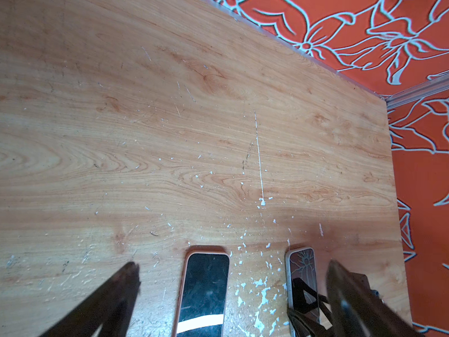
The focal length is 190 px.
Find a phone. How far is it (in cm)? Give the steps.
Location: (203, 290)
Edge pixels: (179, 293), (225, 298)
Size in pixels = √((225 − 179)² + (298 − 293)²) = 46 px
Real size ≈ 7.4 cm
Depth = focal length × real size / size in pixels = 190 × 7.4 / 46 = 30.6 cm
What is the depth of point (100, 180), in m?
0.256
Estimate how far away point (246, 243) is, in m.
0.344
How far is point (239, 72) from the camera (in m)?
0.394
